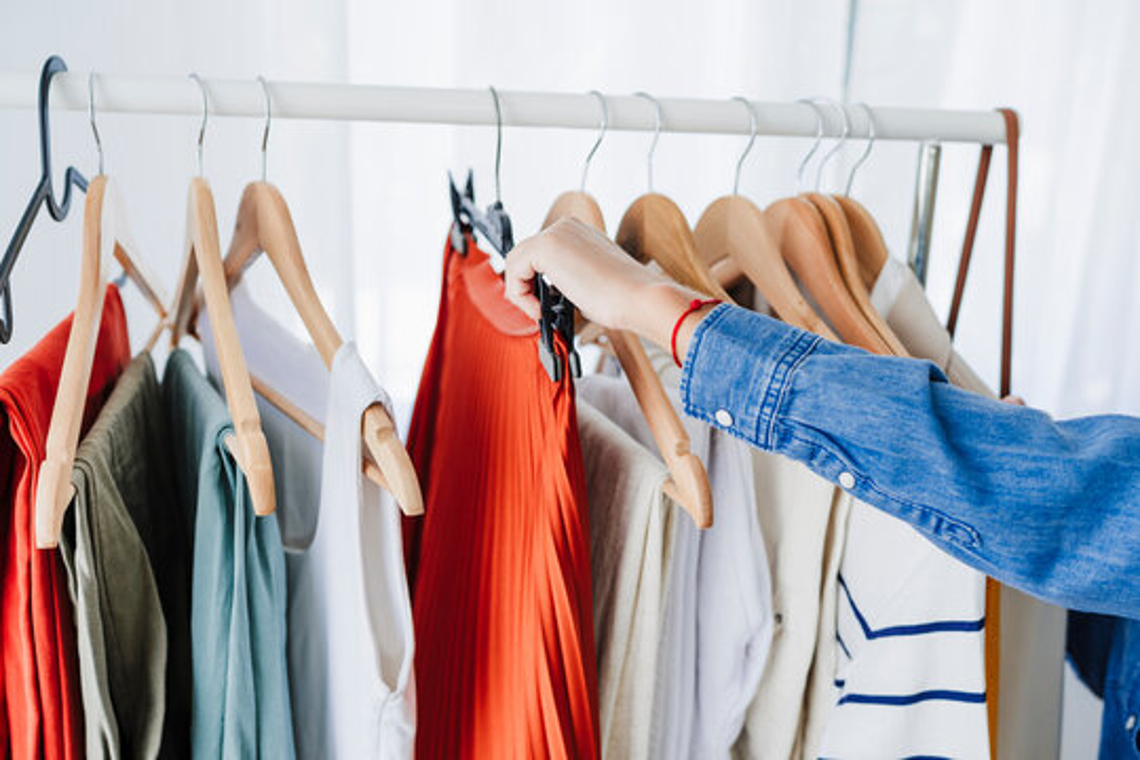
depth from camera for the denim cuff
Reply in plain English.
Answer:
Depth: 30 inches.
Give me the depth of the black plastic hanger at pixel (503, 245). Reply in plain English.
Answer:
I'd say 35 inches.
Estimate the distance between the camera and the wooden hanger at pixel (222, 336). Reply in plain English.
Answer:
Close to 34 inches.
